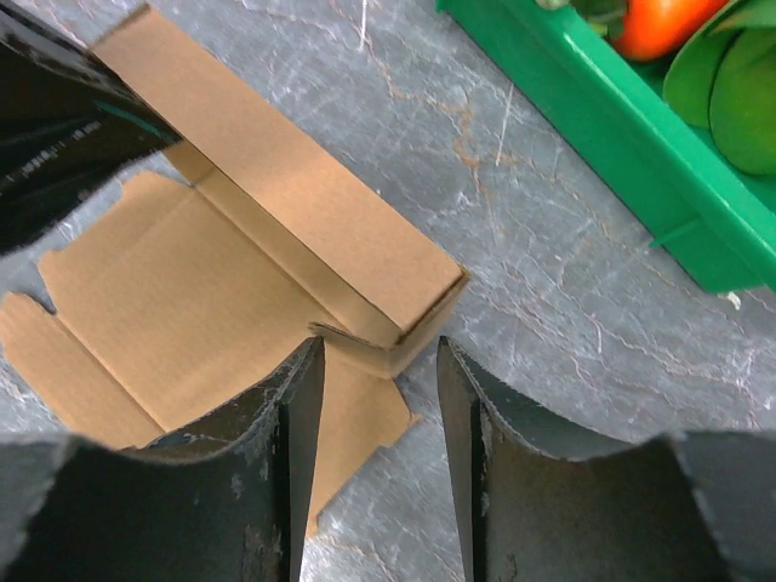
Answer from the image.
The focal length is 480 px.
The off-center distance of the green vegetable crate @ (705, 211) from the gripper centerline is 0.11 meters right.
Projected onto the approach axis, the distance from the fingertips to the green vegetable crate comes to 0.04 meters.
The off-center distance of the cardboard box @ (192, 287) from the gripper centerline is 0.08 meters left.
